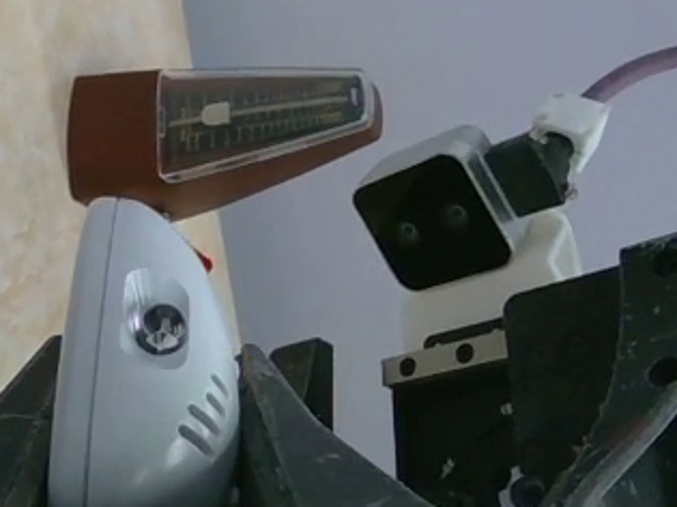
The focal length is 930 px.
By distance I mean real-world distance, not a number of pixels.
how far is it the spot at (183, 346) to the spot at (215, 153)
Approx. 51.2 cm
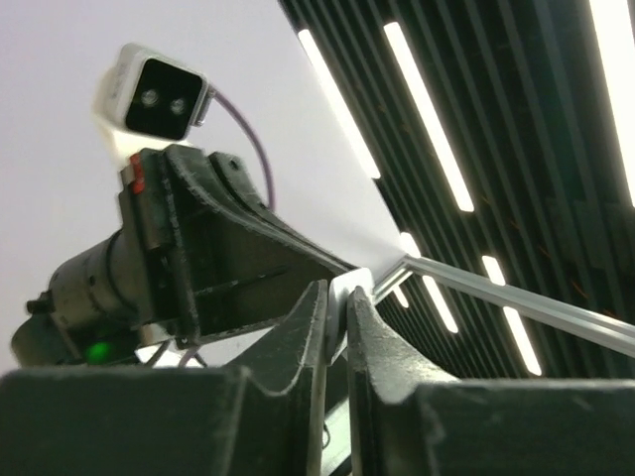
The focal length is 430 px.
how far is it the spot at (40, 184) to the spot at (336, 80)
Approx. 324.9 cm
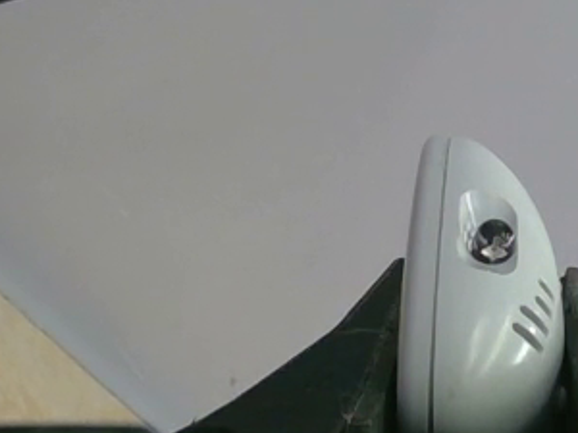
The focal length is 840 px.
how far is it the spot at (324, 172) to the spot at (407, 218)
Approx. 8.2 cm
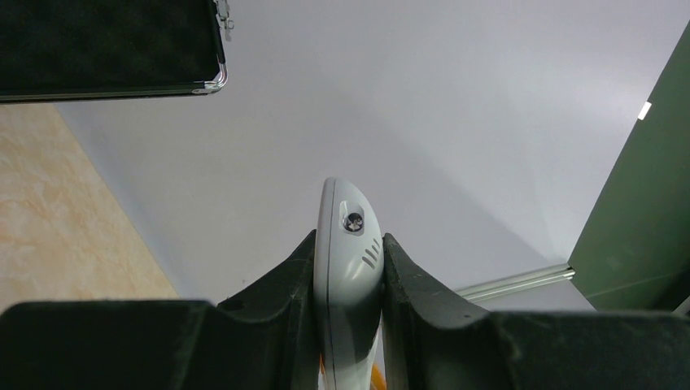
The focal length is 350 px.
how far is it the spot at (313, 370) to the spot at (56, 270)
Approx. 39.4 cm
